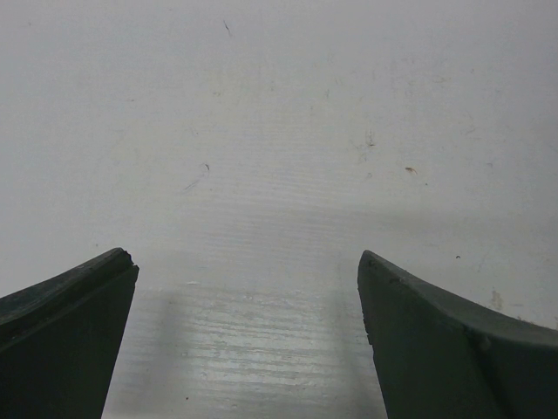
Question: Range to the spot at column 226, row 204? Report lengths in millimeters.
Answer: 205 mm.

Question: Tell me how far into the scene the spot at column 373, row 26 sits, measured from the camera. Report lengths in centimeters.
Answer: 27.1 cm.

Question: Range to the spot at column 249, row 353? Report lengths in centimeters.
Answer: 17.1 cm.

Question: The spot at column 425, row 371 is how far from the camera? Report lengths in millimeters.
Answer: 94 mm.

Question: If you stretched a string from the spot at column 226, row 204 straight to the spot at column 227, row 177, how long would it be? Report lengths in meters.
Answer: 0.017 m.

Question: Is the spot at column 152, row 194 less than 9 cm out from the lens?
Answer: No.

